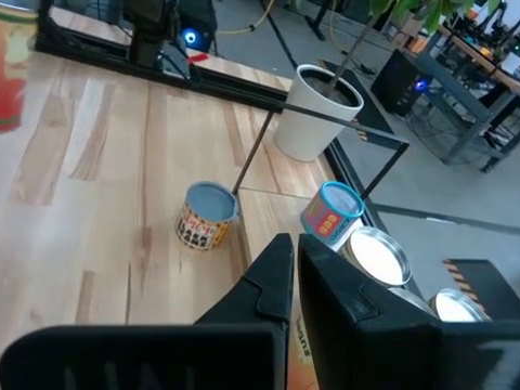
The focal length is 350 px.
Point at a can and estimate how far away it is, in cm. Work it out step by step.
Pixel: (209, 209)
Edges: (197, 248), (217, 184)
Span in pixels = √((217 − 197)² + (248 − 184)²) = 67 px
Physical span ≈ 8.2 cm
Distance from the camera = focal length × physical span ÷ span in pixels = 350 × 8.2 ÷ 67 = 42.8 cm
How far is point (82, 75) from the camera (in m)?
0.58
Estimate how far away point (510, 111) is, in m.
3.18
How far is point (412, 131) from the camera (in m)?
3.45
